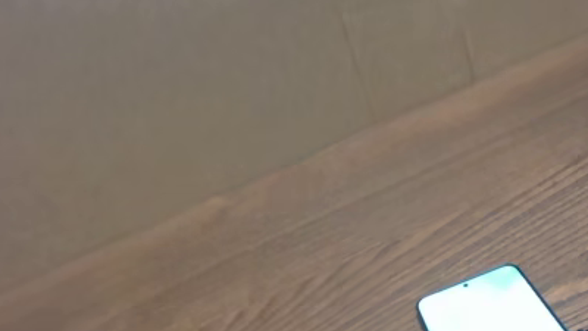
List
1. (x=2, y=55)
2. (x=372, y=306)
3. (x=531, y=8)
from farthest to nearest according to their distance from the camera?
1. (x=531, y=8)
2. (x=2, y=55)
3. (x=372, y=306)

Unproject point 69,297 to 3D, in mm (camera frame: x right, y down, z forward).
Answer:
(-253, 151, 560)

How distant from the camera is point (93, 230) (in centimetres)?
64.4

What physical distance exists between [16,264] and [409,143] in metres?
0.525

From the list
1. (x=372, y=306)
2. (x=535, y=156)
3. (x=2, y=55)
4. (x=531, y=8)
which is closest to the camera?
(x=372, y=306)

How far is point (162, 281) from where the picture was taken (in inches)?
20.02

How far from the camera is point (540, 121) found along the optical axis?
481mm

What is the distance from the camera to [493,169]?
441 millimetres

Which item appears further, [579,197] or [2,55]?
[2,55]

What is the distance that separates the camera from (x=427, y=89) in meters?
0.636

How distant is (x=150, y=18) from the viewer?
56.8 centimetres

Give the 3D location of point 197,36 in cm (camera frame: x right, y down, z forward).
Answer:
(-11.0, -15.0, 58.0)

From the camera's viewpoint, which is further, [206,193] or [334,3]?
[206,193]

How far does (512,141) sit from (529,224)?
0.138m

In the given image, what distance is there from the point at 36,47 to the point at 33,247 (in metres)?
0.253

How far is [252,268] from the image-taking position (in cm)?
46.1

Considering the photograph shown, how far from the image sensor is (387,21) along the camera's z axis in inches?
23.61

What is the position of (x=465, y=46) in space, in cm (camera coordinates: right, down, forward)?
(22.8, -15.8, 62.3)

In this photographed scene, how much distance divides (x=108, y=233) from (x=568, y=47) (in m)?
0.660

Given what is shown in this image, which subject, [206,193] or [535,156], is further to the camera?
[206,193]

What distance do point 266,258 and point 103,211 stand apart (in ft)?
0.913

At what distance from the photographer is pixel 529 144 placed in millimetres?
450

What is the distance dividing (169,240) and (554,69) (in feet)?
1.702
